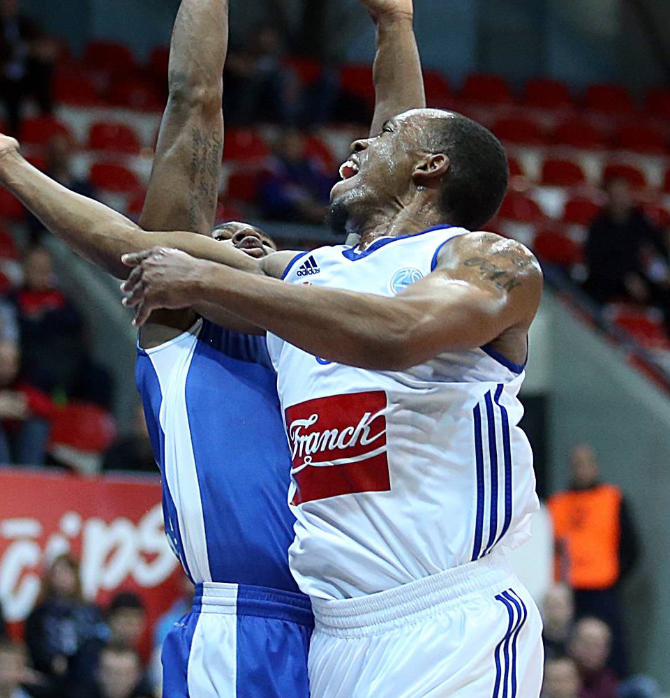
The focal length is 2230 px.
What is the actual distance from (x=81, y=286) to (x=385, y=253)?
413 inches

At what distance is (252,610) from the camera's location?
4852 mm

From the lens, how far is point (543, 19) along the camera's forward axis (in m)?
22.3

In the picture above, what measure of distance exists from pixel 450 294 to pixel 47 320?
32.5ft

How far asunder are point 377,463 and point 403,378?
0.19 meters

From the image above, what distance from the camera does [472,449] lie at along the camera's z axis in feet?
15.3

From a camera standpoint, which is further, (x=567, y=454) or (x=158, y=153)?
(x=567, y=454)

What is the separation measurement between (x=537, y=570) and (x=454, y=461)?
8891mm

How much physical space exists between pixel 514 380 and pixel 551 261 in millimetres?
12614

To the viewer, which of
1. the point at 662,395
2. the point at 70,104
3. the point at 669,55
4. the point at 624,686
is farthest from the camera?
the point at 669,55

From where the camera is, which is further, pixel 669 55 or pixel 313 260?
pixel 669 55

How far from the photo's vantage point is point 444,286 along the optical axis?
450 centimetres

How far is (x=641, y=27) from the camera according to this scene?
884 inches

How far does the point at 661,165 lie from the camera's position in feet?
65.7

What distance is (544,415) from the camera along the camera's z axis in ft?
53.1

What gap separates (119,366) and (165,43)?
6.29 metres

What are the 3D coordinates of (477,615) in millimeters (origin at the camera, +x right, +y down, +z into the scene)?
(293, 549, 4594)

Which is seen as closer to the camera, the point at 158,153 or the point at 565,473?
the point at 158,153

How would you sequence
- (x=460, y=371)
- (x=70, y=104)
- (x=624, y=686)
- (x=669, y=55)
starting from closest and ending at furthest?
(x=460, y=371), (x=624, y=686), (x=70, y=104), (x=669, y=55)

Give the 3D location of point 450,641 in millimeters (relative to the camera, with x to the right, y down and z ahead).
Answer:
(235, 595, 4548)

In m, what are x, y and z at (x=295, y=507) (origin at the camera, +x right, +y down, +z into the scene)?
(-0.08, 0.34, 4.80)

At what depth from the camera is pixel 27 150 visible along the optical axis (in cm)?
1677

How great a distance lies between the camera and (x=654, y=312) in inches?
662
